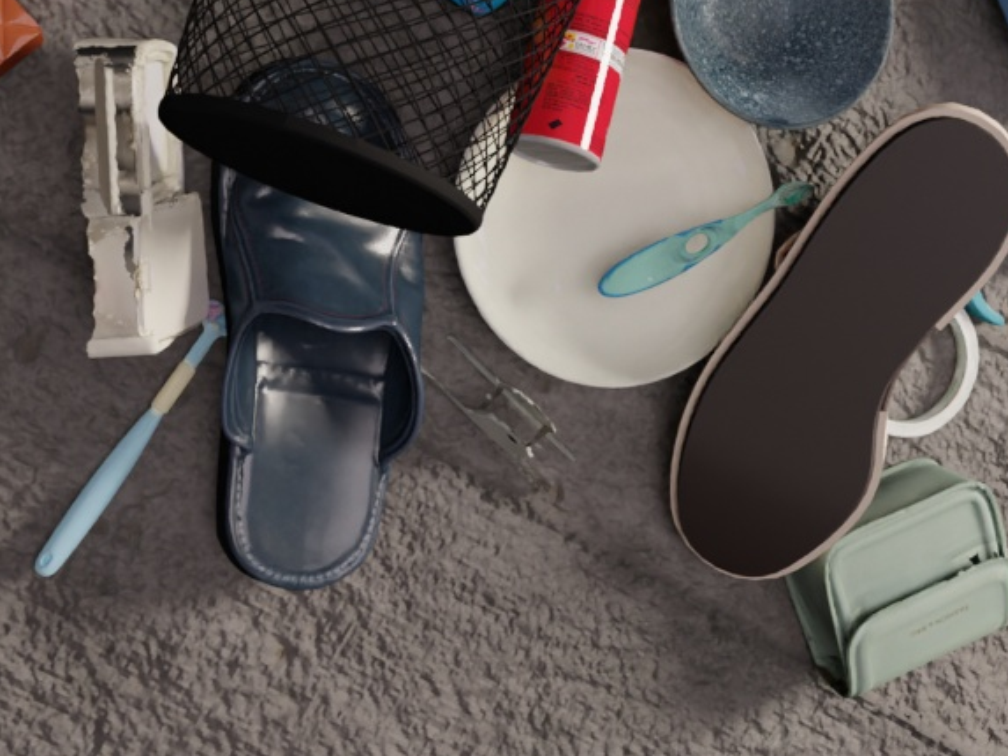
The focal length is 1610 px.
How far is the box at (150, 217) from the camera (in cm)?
70.8
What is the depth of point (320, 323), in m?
0.75
